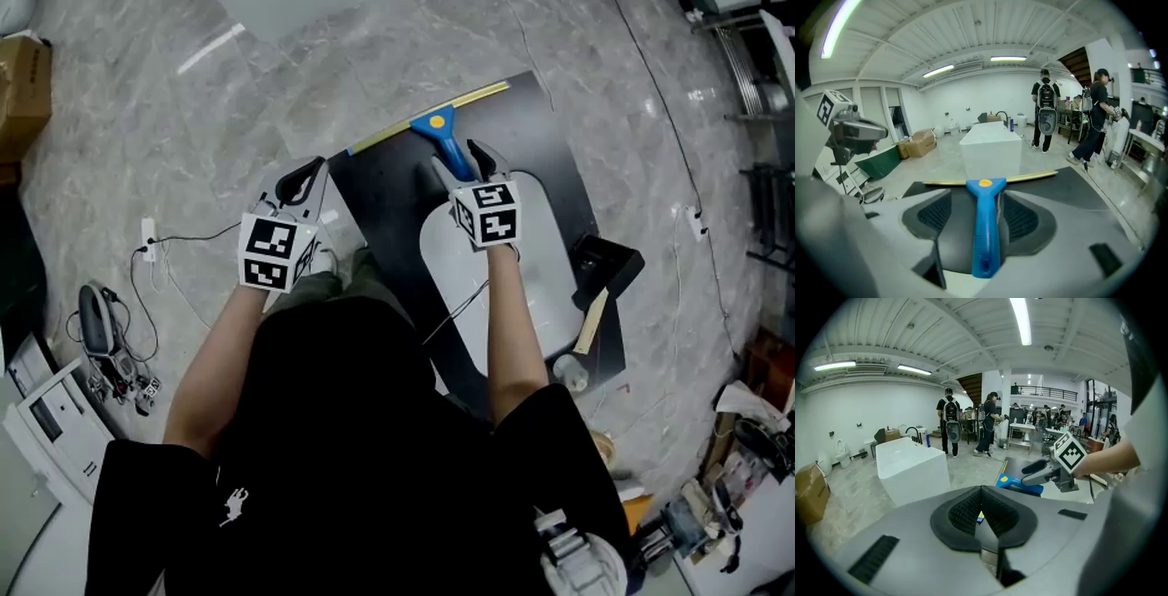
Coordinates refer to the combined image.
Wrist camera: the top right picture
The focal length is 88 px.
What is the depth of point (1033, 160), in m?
1.463
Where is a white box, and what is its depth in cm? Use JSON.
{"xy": [990, 145], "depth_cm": 99.2}
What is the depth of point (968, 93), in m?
3.556
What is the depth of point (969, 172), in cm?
122.9
